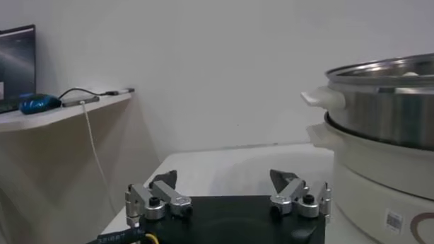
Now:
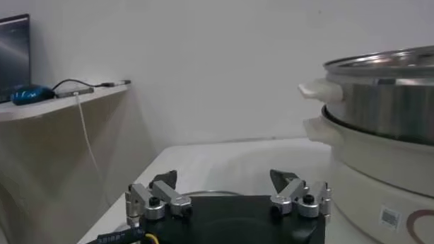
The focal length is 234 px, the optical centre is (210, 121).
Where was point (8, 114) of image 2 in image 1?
[18, 123]
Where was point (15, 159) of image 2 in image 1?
[18, 167]
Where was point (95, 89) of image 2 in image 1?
[100, 98]
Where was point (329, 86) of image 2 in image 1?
[331, 94]
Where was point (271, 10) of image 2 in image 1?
[272, 19]
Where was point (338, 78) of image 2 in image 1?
[340, 87]
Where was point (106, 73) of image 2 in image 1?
[110, 82]
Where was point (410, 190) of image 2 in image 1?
[412, 194]
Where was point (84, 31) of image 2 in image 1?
[88, 41]
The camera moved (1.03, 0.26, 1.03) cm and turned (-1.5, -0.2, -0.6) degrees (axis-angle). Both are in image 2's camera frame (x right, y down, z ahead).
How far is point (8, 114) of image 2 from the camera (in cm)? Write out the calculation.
In image 1: (18, 123)
Lens distortion: small
Corrected for the turn = (18, 123) rotated by (1.5, 0.2, 0.6) degrees = (19, 115)
Disparity in x = 19 − 8 = 11 px
Pixels from centre = 19 − 210 = -191 px
Depth = (focal length × move right − pixels from centre × move ahead) ÷ disparity = (234 × 1.03 − (-191) × 1.03) ÷ 11 = (241.02 − (-196.73)) ÷ 11 = 437.75 ÷ 11 = 39.8 cm
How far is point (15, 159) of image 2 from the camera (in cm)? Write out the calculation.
In image 1: (18, 167)
Lens distortion: small
Corrected for the turn = (18, 167) rotated by (1.5, 0.2, 0.6) degrees = (20, 159)
Disparity in x = 20 − 15 = 5 px, too small to triangulate
Depth ≈ 89.9 cm
